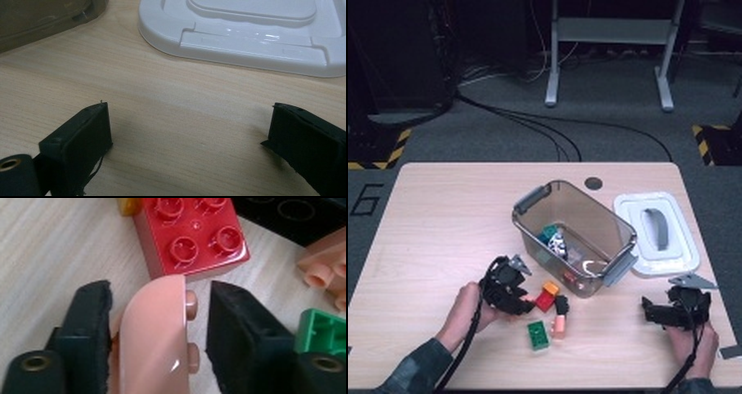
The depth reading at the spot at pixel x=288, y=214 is 13.5 centimeters.
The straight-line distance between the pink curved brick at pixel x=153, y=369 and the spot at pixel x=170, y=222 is 5.3 centimeters.
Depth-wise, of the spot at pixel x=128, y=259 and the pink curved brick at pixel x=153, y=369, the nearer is the pink curved brick at pixel x=153, y=369.
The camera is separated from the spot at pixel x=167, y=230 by 11.5 centimeters.
